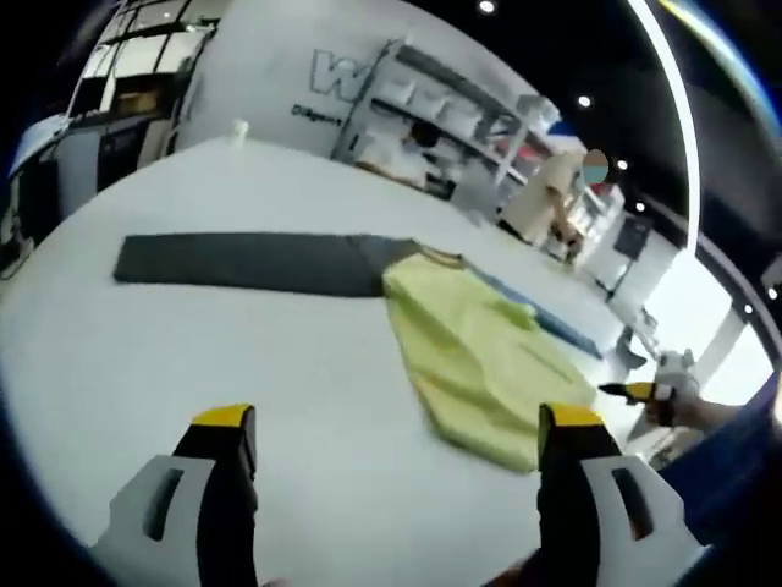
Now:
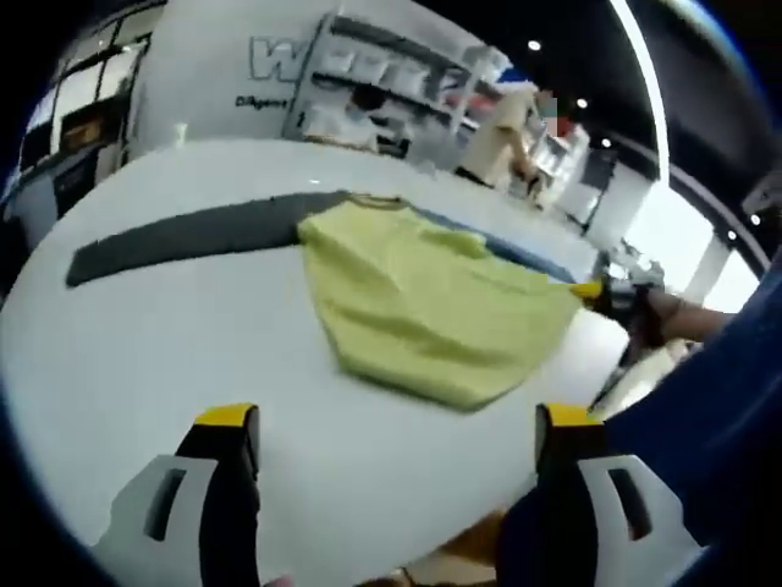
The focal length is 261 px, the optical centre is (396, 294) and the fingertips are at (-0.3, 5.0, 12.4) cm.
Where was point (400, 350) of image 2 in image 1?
[479, 421]
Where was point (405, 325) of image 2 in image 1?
[482, 399]
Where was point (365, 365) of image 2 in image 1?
[456, 433]
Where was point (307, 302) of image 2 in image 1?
[398, 365]
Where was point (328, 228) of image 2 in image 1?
[410, 285]
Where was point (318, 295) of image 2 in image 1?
[409, 360]
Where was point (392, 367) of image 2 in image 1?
[474, 435]
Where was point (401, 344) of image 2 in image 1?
[480, 415]
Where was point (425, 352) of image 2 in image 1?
[497, 424]
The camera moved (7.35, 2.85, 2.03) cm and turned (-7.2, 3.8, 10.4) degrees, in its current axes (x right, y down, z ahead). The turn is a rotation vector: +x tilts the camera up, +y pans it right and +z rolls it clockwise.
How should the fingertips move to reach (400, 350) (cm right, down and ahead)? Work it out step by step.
Match in image 1: (479, 421)
Lens distortion: too large to triangulate
Depth by eye ~ 19.8 cm
Right of the camera = (x - centre x) * depth / focal length = (400 - 396) * 19.8 / 261 = 0.3 cm
Down from the camera = (y - centre y) * depth / focal length = (350 - 294) * 19.8 / 261 = 4.2 cm
From the fingertips = (right, down, depth) - fingertips = (0.3, 4.2, 19.8) - (-0.3, 5.0, 12.4) = (0.6, -0.8, 7.4) cm
Would closing now pinch that exact spot? no
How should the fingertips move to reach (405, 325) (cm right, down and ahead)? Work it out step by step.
Match in image 1: (482, 399)
Lens distortion: too large to triangulate
Depth by eye ~ 21.2 cm
Right of the camera = (x - centre x) * depth / focal length = (405 - 396) * 21.2 / 261 = 0.7 cm
Down from the camera = (y - centre y) * depth / focal length = (325 - 294) * 21.2 / 261 = 2.5 cm
From the fingertips = (right, down, depth) - fingertips = (0.7, 2.5, 21.2) - (-0.3, 5.0, 12.4) = (1.0, -2.5, 8.8) cm
Would closing now pinch that exact spot? no
